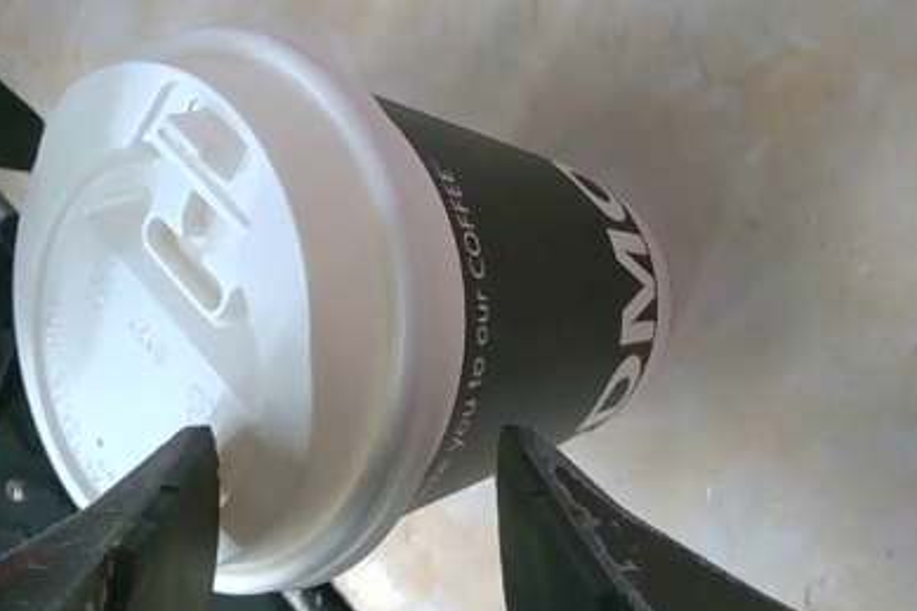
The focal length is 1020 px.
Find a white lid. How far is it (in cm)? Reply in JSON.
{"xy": [236, 277], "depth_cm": 14.1}
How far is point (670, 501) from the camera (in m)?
0.23
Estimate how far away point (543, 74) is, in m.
0.25
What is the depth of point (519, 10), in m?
0.26
